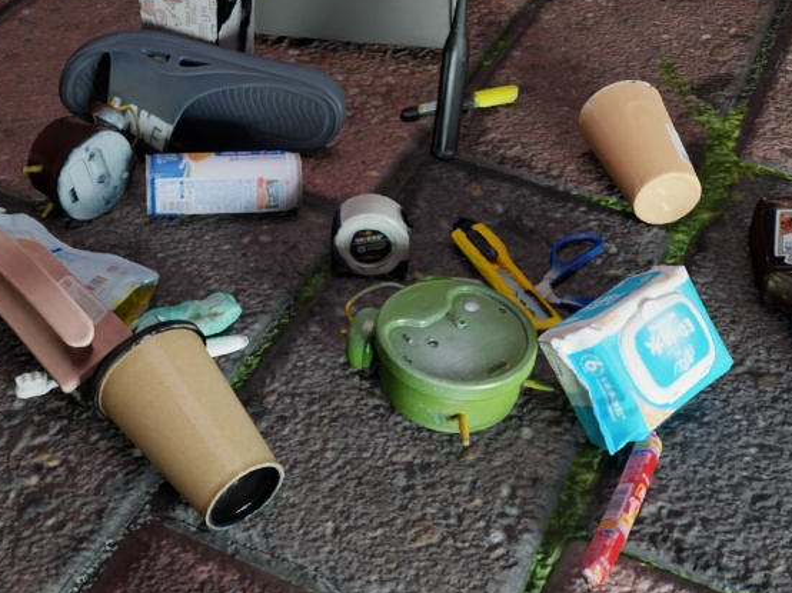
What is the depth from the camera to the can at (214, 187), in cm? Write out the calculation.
Edge pixels: (147, 185), (302, 181)
Physical size across the view ≈ 13.5 cm
Size in pixels = √((302 - 147)² + (185 - 181)²) = 155 px
Focal length ≈ 1310 px
Distance from the camera = focal length × physical size / size in pixels = 1310 × 13.5 / 155 = 114.1 cm
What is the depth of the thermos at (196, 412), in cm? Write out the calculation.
Edge pixels: (120, 343), (269, 500)
Physical size across the view ≈ 14.7 cm
Size in pixels = √((269 - 120)² + (500 - 343)²) = 216 px
Distance from the camera = focal length × physical size / size in pixels = 1310 × 14.7 / 216 = 89.2 cm
